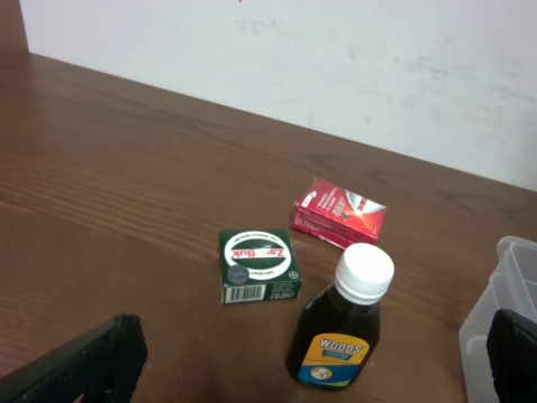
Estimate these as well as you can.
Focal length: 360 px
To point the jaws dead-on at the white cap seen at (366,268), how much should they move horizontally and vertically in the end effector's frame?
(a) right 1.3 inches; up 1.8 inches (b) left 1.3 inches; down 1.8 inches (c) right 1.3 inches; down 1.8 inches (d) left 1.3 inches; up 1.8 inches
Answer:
c
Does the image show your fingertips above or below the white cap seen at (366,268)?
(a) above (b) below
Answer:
b
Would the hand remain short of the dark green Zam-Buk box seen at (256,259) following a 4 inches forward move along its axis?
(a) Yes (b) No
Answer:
a
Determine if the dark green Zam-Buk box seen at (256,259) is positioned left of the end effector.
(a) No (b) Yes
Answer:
b
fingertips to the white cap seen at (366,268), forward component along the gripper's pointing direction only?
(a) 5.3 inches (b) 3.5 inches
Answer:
b
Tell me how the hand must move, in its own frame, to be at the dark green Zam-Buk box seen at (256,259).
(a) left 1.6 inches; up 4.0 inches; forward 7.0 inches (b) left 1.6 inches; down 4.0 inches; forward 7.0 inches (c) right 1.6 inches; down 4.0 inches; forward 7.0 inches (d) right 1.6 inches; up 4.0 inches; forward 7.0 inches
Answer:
b
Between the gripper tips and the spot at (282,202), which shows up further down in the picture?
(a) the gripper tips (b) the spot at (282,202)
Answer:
a
